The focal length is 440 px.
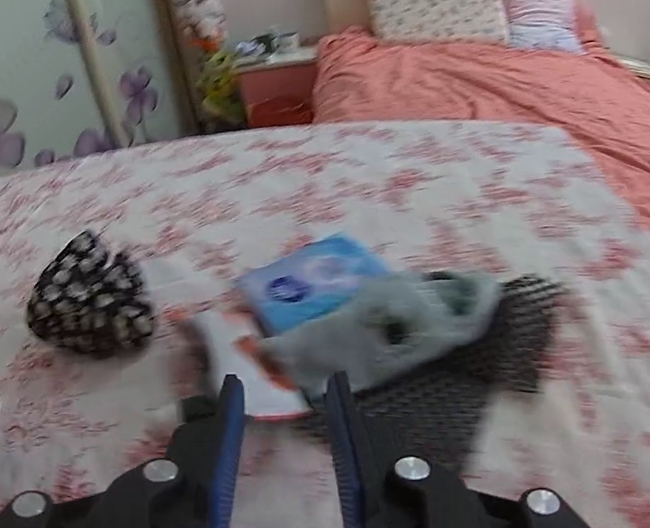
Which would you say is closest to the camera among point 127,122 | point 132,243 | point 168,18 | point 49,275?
point 49,275

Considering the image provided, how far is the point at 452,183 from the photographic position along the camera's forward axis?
0.334 meters

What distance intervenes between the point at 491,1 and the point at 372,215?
6.842 ft

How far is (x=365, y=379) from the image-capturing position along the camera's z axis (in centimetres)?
19.0

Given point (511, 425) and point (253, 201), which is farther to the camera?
point (253, 201)

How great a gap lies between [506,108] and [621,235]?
3.523 ft

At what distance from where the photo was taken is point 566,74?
1.483m

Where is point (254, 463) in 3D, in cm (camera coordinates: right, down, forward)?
(-2.9, 8.5, 17.0)

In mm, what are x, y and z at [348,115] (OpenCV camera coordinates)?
(72, -431, 1218)

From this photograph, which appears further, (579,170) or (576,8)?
(576,8)

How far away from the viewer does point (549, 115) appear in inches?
45.39

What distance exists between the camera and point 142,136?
1897 mm

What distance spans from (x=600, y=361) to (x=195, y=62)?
97.87 inches

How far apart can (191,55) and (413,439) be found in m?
2.481

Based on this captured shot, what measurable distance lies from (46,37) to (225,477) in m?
1.711

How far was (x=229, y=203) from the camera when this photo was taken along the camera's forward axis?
1.116 ft

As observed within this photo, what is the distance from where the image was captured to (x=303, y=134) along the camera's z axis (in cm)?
43.9

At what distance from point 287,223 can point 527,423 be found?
20.7cm

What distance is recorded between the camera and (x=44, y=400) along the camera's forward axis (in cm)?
19.9

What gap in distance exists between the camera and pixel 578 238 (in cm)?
26.7

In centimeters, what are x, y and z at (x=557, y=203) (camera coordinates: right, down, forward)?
(18.1, -4.8, 30.2)

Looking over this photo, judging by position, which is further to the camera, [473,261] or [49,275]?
[473,261]

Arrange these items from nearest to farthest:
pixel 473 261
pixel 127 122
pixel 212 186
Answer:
pixel 473 261 < pixel 212 186 < pixel 127 122
